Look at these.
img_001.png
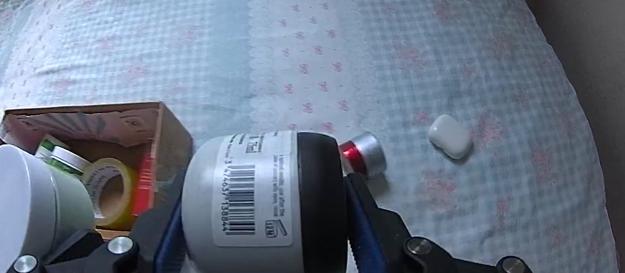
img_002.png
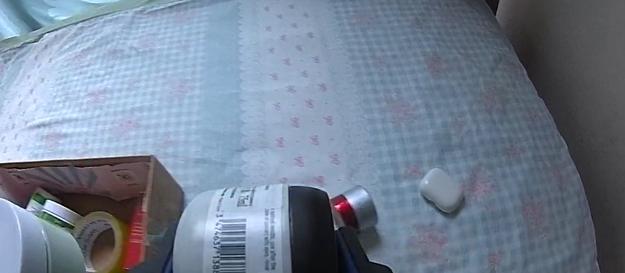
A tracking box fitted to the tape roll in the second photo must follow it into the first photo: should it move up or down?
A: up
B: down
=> A
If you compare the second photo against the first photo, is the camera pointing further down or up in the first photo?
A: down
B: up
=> A
